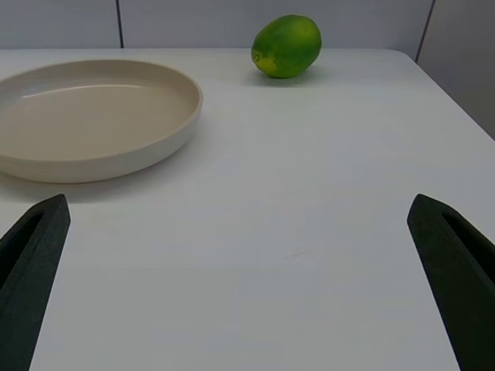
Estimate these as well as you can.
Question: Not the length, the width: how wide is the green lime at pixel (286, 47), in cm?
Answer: about 7.3cm

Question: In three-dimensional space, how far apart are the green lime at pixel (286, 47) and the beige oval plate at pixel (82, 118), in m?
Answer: about 0.219m

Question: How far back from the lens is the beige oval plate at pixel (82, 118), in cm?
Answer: about 41.1cm

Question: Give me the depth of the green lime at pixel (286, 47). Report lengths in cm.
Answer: about 45.4cm

